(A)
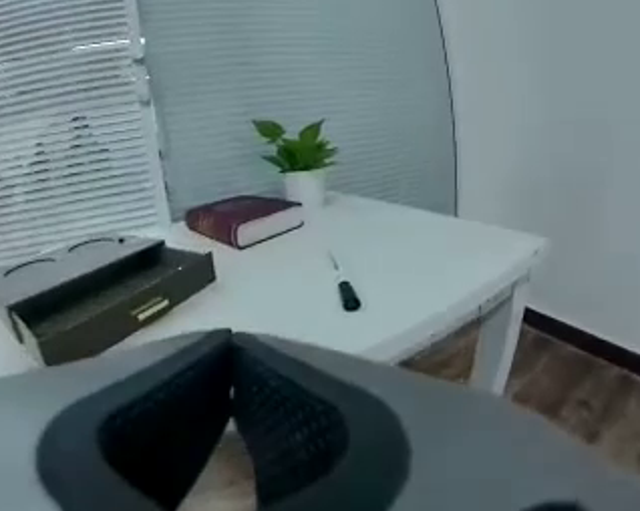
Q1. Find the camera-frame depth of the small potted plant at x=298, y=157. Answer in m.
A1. About 0.665 m

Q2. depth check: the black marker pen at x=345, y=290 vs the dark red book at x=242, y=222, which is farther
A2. The dark red book

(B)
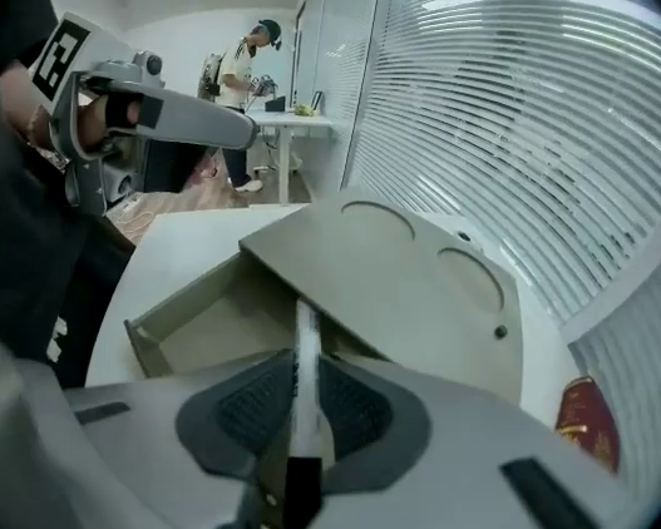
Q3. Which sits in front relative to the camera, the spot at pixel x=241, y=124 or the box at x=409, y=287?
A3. The spot at pixel x=241, y=124

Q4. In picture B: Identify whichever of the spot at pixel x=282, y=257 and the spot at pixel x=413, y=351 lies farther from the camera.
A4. The spot at pixel x=282, y=257

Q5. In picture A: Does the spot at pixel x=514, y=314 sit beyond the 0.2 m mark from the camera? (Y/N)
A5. Y

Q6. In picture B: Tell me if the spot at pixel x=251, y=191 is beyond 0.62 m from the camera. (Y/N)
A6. Y

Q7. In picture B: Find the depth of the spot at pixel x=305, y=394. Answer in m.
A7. About 0.098 m

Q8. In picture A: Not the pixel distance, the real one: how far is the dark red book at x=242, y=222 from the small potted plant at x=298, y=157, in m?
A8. About 0.251 m

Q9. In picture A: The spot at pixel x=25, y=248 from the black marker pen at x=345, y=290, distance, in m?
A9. About 0.760 m

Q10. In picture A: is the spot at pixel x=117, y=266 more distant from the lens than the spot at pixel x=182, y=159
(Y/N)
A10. N

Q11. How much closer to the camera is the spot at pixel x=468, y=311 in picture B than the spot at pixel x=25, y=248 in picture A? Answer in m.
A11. 0.400 m

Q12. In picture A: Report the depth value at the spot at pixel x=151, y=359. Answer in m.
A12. About 0.084 m

